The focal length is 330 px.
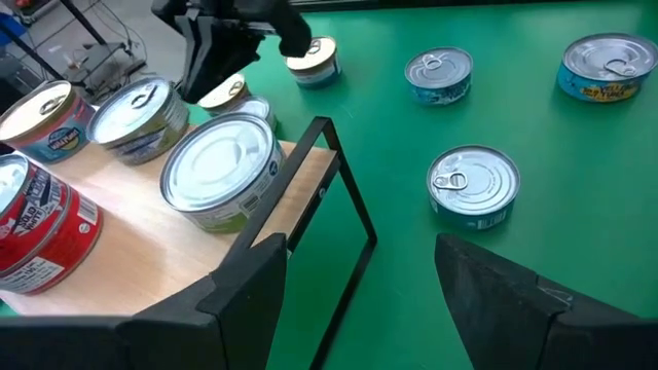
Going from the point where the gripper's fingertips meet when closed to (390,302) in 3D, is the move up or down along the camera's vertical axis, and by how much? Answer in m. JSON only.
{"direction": "down", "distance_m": 0.088}

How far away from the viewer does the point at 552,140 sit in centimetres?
36.1

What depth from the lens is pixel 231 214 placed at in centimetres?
20.7

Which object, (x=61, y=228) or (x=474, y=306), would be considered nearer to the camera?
(x=474, y=306)

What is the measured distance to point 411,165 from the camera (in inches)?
15.54

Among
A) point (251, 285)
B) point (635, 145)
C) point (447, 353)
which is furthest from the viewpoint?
point (635, 145)

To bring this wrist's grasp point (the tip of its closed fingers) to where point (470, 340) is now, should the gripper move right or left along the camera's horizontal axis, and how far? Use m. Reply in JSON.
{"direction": "right", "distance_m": 0.025}

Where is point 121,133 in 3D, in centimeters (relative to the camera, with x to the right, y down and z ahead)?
(-17.9, -4.7, 28.1)

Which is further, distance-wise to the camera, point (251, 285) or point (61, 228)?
point (61, 228)

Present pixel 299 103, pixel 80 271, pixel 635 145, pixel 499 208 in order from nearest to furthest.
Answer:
1. pixel 80 271
2. pixel 499 208
3. pixel 635 145
4. pixel 299 103

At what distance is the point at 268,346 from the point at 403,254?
10.43 inches

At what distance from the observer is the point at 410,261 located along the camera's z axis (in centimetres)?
32.9

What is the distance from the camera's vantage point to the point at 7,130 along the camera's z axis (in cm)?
33.0

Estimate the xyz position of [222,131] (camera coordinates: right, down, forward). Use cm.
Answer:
(-7.9, -4.1, 24.0)

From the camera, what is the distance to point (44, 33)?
372.9 cm

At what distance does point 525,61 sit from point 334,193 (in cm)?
31.1

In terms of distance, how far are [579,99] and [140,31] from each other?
398.6 cm

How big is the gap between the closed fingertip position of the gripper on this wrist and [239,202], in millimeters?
116

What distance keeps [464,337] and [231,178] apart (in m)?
0.165

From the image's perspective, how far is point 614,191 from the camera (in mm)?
311

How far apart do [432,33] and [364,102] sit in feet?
0.575

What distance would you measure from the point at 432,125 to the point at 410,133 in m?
0.028

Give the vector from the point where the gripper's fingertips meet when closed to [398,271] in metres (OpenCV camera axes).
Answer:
(0.055, 0.063, 0.217)

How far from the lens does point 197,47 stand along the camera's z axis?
308mm

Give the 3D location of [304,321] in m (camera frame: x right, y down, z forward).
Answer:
(-0.026, 0.130, 0.325)

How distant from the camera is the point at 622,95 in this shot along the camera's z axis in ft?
1.164

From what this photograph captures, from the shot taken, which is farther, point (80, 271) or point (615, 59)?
point (615, 59)
